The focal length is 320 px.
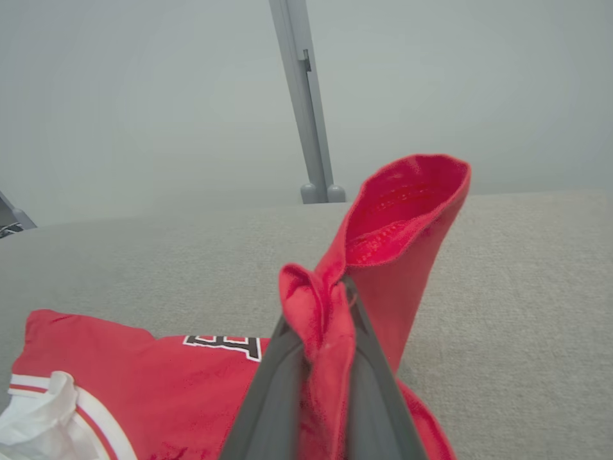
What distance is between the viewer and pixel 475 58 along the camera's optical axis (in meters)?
0.514

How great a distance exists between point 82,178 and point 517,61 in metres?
1.030

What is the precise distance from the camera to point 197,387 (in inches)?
8.28

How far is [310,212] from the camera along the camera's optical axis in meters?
0.412

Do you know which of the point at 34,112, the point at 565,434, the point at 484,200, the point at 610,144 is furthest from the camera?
the point at 34,112

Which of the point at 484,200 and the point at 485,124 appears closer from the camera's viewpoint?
the point at 484,200

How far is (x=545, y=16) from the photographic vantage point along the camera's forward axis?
460 mm

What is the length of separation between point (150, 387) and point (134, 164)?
73.9 centimetres

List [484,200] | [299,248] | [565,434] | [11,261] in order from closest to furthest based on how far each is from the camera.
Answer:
[565,434], [299,248], [484,200], [11,261]

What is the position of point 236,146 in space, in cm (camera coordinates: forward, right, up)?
(72.7, -15.7, 18.6)

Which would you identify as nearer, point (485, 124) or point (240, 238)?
point (240, 238)

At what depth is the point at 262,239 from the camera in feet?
1.208

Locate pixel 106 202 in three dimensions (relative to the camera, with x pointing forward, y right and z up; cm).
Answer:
(92.3, -57.2, 7.7)

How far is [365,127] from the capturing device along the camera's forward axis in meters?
0.624

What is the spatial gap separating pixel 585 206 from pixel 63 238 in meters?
0.700

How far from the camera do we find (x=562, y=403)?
0.174 metres

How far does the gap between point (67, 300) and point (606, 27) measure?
2.624 ft

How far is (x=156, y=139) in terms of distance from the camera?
760mm

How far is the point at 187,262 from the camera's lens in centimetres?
35.6

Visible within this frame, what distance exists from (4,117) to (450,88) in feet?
3.419

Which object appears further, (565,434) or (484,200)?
(484,200)

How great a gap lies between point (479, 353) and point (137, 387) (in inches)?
9.46

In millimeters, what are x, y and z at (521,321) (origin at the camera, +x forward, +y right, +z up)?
(222, 159, -68)
